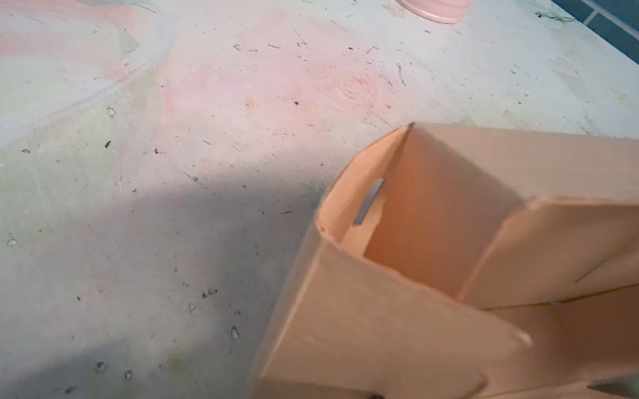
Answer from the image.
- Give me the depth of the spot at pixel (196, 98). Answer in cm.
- 22.7 centimetres
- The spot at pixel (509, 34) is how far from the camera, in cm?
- 45.5 centimetres
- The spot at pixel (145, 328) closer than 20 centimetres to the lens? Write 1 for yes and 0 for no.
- 1
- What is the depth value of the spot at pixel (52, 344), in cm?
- 12.8 centimetres
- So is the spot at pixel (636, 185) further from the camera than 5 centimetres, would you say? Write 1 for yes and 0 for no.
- 1
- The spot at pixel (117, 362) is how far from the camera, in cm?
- 13.2 centimetres
